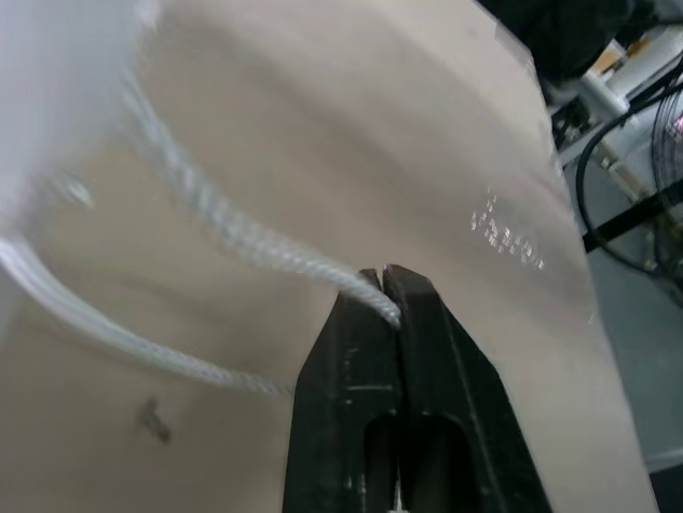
The estimated depth of the spot at pixel (488, 395) from the camera is 62mm.
The estimated depth of the spot at pixel (526, 67) from the camera is 444mm.
The estimated depth of the spot at pixel (149, 35) from the camera is 135mm.
The estimated depth of the spot at pixel (535, 246) from the camera is 227mm.
The estimated depth of the spot at pixel (513, 213) from the camera is 231mm.
The estimated depth of the spot at pixel (408, 65) from the camera is 257mm.
